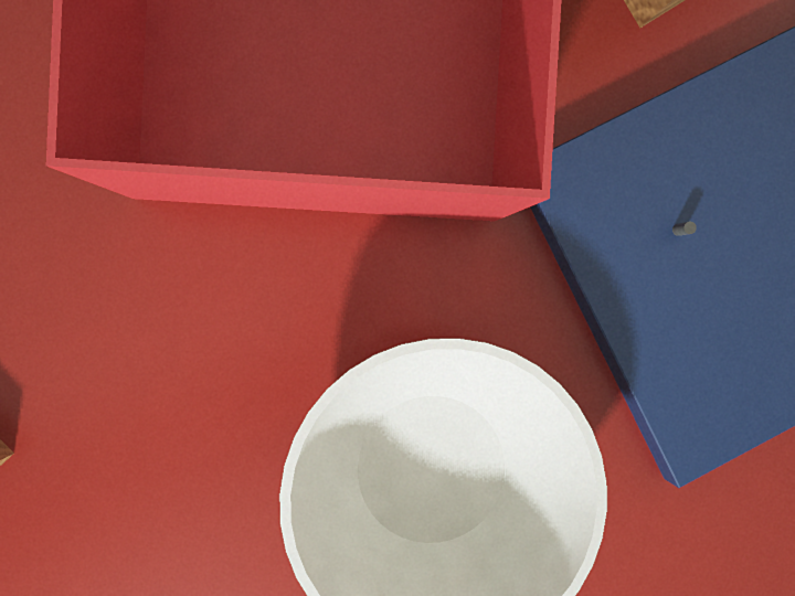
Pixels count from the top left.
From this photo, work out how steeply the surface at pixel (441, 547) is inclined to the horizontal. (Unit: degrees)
approx. 39°
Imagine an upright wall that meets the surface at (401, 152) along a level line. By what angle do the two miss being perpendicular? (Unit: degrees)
approx. 0°
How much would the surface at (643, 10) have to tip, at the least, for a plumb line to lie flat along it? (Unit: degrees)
approx. 0°
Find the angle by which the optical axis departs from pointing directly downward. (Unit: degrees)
approx. 4°
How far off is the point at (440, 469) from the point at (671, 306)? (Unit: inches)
approx. 4 inches
